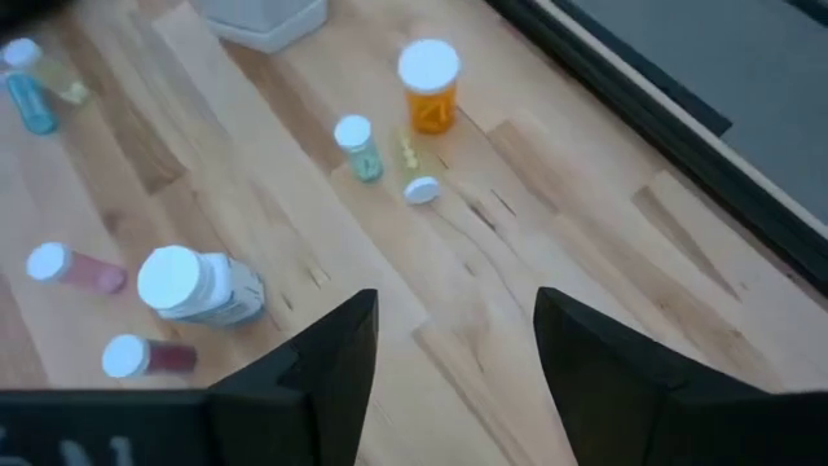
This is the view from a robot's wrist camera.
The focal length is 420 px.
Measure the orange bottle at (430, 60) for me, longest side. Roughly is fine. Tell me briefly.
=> Looks like 3 inches.
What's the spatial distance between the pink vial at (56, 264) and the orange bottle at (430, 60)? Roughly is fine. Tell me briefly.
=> Around 12 inches.
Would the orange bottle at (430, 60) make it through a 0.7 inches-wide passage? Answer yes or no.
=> No.
